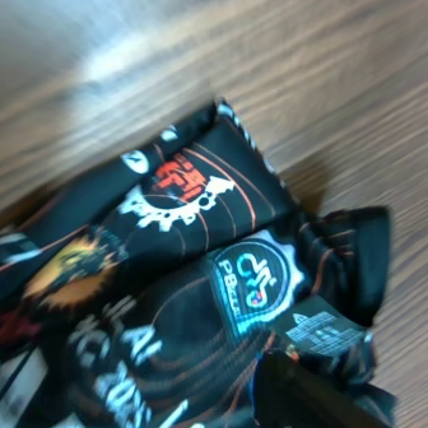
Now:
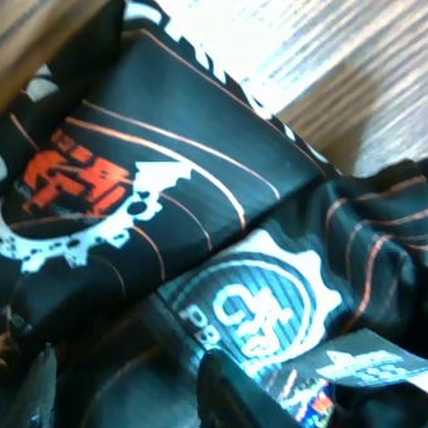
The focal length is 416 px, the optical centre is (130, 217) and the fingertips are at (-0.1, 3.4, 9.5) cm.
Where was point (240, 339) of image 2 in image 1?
[246, 289]
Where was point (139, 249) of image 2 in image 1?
[197, 227]
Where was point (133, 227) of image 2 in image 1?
[198, 213]
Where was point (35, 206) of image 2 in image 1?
[158, 187]
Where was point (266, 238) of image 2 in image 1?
[267, 234]
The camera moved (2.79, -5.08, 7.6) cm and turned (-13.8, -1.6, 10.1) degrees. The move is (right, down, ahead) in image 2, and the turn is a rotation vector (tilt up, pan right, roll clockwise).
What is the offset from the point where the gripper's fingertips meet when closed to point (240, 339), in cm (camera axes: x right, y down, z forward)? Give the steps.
Same point in image 1: (246, 289)
Lens distortion: small
Corrected for the turn = (246, 289) rotated by (13.8, 1.6, -10.1) degrees = (260, 166)
Disparity in y = 166 - 339 = -173 px
Pixels from centre = 166 - 217 = -51 px
Depth = (focal length × move down - pixels from centre × move ahead) / disparity = (416 × (-5.08) - (-51) × 7.6) / (-173) = (-2113.28 - (-387.6)) / (-173) = -1725.68 / (-173) = 10.0 cm
Right of the camera = (x - centre x) × depth / focal length = (240 - 130) × 10.0 / 416 = 2.6 cm
Down from the camera = (y - centre y) × depth / focal length = (339 - 217) × 10.0 / 416 = 2.9 cm
From the fingertips = (right, down, depth) - fingertips = (2.6, 2.9, 10.0) - (-0.1, 3.4, 9.5) = (2.7, -0.5, 0.5) cm
Would closing now pinch that exact spot? maybe
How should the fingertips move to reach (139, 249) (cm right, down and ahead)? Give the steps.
Same point in image 1: (197, 227)
Lens distortion: small
Corrected for the turn = (197, 227) rotated by (13.8, 1.6, -10.1) degrees = (203, 112)
Disparity in y = 112 - 249 = -137 px
Pixels from centre = 112 - 217 = -105 px
Depth = (focal length × move down - pixels from centre × move ahead) / disparity = (416 × (-5.08) - (-105) × 7.6) / (-137) = (-2113.28 - (-798)) / (-137) = -1315.28 / (-137) = 9.6 cm
Right of the camera = (x - centre x) × depth / focal length = (139 - 130) × 9.6 / 416 = 0.2 cm
Down from the camera = (y - centre y) × depth / focal length = (249 - 217) × 9.6 / 416 = 0.7 cm
From the fingertips = (right, down, depth) - fingertips = (0.2, 0.7, 9.6) - (-0.1, 3.4, 9.5) = (0.3, -2.7, 0.1) cm
Would closing now pinch that exact spot? no
